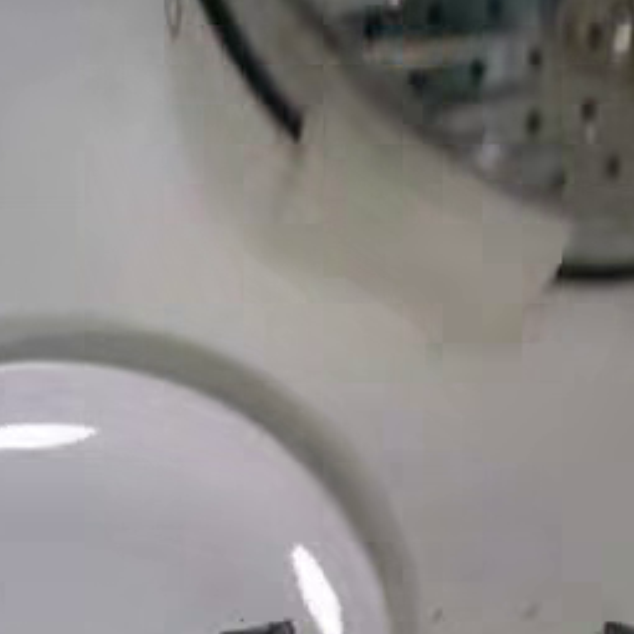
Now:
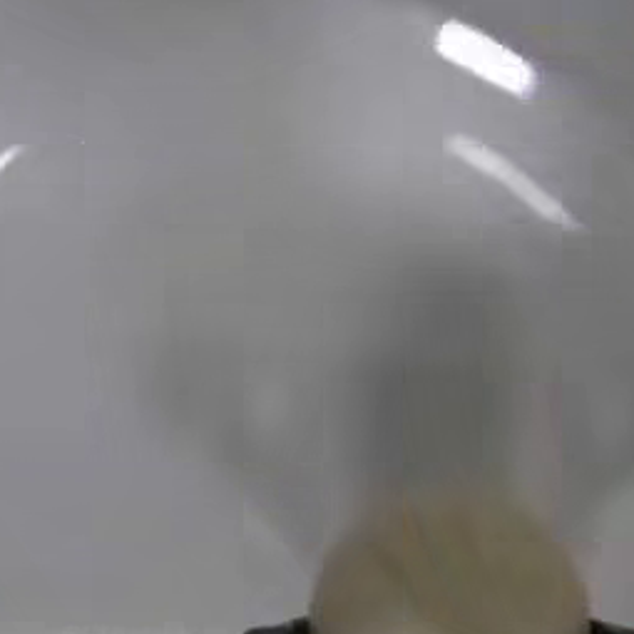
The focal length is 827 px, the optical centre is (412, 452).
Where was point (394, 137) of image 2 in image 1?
[221, 508]
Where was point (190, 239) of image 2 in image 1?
[53, 536]
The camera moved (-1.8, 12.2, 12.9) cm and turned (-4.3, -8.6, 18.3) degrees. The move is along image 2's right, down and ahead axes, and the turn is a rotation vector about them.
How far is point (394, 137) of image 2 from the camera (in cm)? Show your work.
Match in image 1: (221, 508)
Lens distortion: small
Without the rotation = (221, 508) rotated by (4.3, 8.6, -18.3) degrees = (363, 483)
Shift in y = 483 − 137 = 346 px
Pixels from centre = 483 − 452 = 31 px
Depth = (focal length × move down − pixels from centre × move ahead) ÷ shift = (827 × 12.2 − 31 × 12.9) ÷ 346 = (10089.4 − 399.9) ÷ 346 = 9689.5 ÷ 346 = 28.0 cm
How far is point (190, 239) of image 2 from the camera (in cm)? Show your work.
Match in image 1: (53, 536)
Lens distortion: small
Without the rotation = (53, 536) rotated by (4.3, 8.6, -18.3) degrees = (225, 555)
Shift in y = 555 − 239 = 316 px
Pixels from centre = 555 − 452 = 103 px
Depth = (focal length × move down − pixels from centre × move ahead) ÷ shift = (827 × 12.2 − 103 × 12.9) ÷ 316 = (10089.4 − 1328.7) ÷ 316 = 8760.7 ÷ 316 = 27.7 cm
